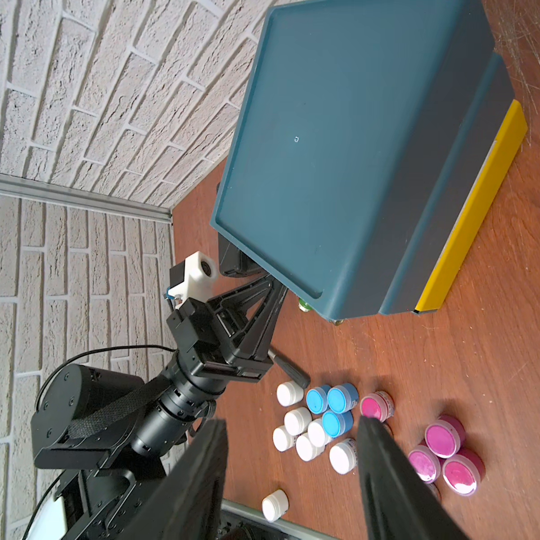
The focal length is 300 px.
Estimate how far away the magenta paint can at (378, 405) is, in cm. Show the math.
Actual span: about 4.3 cm
Edge pixels: (361, 400), (394, 410)
Span in pixels = sqrt((394 - 361)^2 + (410 - 400)^2) = 34 px
Distance = focal length * actual span / span in pixels = 300 * 4.3 / 34 = 37.9 cm
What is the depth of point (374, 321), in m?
0.43
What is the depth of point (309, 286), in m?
0.22
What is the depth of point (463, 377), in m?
0.35
